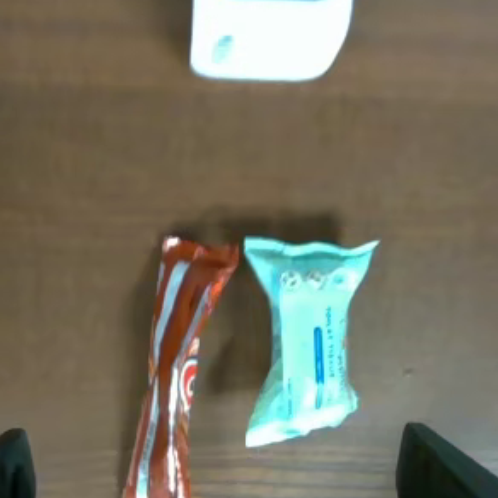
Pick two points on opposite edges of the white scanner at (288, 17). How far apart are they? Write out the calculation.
Physical size ≈ 9.0 cm
Edges: (191, 17), (350, 17)
Size in the image = 350 − 191 = 159 px
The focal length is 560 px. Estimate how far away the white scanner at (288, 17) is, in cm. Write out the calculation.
Depth = focal length × physical size / size in the image = 560 × 9.0 / 159 = 31.7 cm
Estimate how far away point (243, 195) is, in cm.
36.6
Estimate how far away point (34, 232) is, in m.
0.353
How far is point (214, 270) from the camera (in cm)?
33.5
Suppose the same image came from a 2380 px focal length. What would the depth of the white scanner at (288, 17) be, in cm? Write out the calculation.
Depth = focal length × physical size / size in the image = 2380 × 9.0 / 159 = 134.7 cm
